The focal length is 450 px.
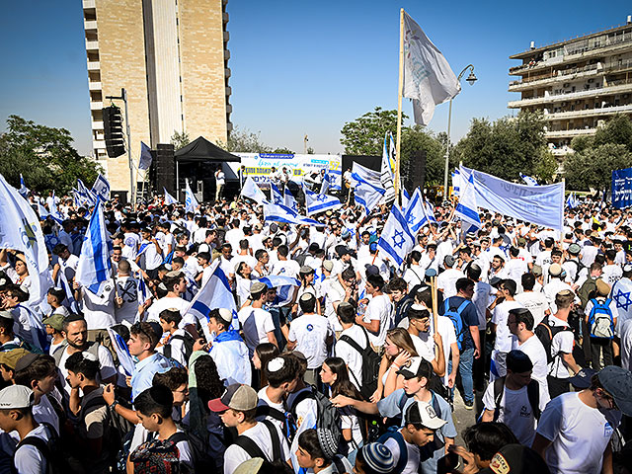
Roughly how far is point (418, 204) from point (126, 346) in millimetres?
6422

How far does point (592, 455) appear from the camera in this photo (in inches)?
118

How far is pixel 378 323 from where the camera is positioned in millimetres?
5406

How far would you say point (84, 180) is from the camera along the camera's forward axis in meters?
31.5

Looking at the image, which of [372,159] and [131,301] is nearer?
[131,301]

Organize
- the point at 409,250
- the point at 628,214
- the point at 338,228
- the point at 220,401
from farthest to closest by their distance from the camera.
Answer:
the point at 628,214 > the point at 338,228 > the point at 409,250 > the point at 220,401

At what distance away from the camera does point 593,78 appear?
200ft

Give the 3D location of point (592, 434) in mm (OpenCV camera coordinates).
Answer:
(1818, 1299, 2979)

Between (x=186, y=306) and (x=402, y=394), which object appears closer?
(x=402, y=394)

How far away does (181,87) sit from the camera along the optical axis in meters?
46.9

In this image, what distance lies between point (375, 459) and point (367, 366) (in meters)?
2.16

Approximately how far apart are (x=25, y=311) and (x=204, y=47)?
4758 cm

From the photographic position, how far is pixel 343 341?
4.54m

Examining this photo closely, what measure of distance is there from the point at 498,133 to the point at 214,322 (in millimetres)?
41499

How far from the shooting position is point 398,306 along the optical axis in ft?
19.8

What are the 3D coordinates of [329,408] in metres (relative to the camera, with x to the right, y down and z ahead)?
(0.10, 1.28, 3.40)

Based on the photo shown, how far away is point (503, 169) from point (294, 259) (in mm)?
36533

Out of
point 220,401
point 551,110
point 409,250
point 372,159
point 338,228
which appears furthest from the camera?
point 551,110

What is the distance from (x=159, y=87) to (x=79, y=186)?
34.7 m

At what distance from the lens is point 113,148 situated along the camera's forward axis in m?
14.9

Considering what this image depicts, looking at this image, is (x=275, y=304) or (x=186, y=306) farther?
(x=275, y=304)

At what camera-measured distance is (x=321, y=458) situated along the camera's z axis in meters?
2.65

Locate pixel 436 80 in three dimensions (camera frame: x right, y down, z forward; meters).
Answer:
(2.48, -3.21, 9.30)
